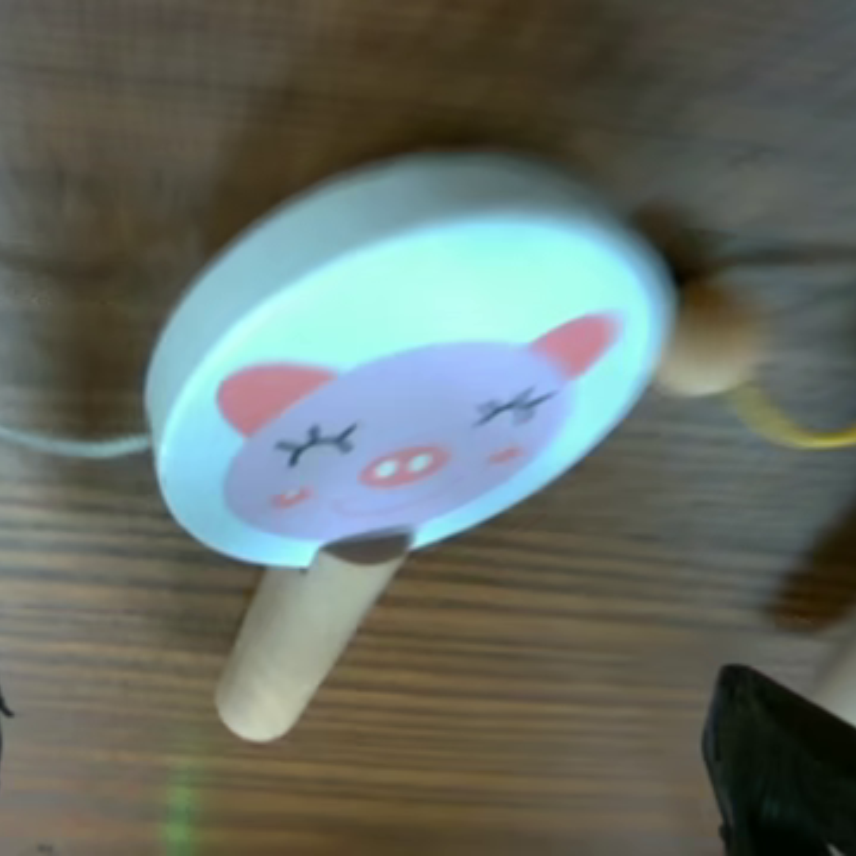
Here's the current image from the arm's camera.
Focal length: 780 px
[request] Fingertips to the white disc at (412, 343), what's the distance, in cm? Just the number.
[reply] 5.3
